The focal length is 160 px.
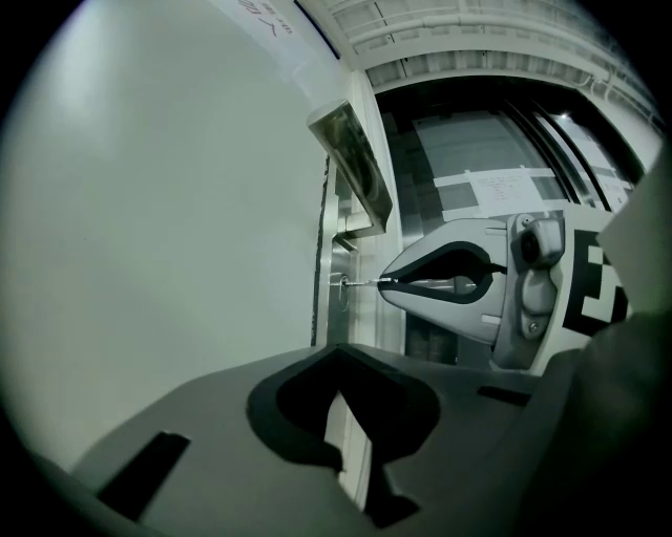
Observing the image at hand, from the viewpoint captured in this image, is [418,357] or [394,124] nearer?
[418,357]

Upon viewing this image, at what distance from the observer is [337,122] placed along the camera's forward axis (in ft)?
0.207

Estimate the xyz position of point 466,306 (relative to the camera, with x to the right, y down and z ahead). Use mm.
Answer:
(92, 28, 91)

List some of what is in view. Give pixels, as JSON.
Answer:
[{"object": "slim silver metal key", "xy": [362, 283]}]

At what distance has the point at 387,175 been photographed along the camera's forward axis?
1.052 feet

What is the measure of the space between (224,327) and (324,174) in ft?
0.609

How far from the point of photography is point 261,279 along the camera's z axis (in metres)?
0.098

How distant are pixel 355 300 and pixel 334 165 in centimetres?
17.3

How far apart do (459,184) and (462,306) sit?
756mm

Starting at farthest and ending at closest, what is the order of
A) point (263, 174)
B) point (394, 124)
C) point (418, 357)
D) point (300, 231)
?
1. point (394, 124)
2. point (418, 357)
3. point (300, 231)
4. point (263, 174)

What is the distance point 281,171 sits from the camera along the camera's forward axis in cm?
11.7

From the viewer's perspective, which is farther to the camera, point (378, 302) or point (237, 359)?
point (378, 302)

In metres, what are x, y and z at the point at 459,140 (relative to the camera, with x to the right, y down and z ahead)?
(0.658, -0.682, 0.575)

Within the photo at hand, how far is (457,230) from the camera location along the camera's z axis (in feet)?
0.354

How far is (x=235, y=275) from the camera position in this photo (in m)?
0.082

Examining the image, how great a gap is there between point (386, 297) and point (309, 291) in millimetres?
68

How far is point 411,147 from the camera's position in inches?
27.45

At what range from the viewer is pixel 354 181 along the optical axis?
103 millimetres
